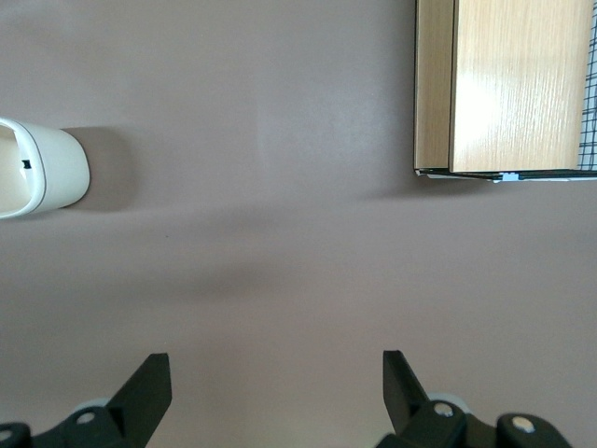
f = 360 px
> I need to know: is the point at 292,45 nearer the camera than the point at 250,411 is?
yes
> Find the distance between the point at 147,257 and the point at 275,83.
approximately 36.1 cm
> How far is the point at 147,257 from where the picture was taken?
approximately 61.5 cm
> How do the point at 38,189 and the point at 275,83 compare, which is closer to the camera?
the point at 38,189
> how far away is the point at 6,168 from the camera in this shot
approximately 50.8 cm
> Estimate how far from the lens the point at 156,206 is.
approximately 60.1 cm
